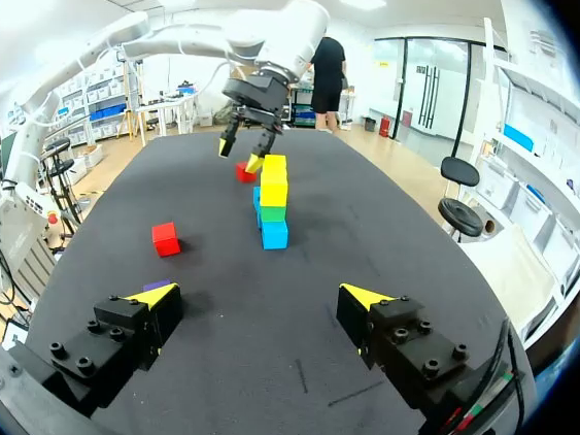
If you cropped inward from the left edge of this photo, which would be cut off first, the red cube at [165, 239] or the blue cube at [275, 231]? The red cube.
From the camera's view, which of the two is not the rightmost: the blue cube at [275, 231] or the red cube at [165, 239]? The red cube.
